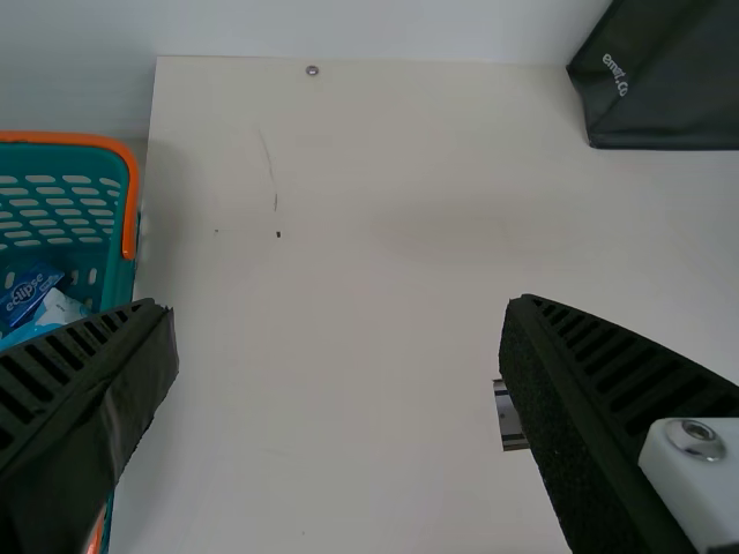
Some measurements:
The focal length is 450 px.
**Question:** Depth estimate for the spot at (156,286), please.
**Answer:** roughly 0.400 metres

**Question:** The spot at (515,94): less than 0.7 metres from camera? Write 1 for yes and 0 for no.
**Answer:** 1

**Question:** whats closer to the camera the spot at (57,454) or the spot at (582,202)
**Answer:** the spot at (57,454)

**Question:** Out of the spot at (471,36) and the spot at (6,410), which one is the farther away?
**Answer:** the spot at (471,36)

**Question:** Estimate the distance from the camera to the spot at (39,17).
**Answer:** roughly 0.440 metres

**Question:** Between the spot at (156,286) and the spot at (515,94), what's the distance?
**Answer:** roughly 0.446 metres

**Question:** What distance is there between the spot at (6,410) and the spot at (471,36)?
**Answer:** roughly 0.550 metres

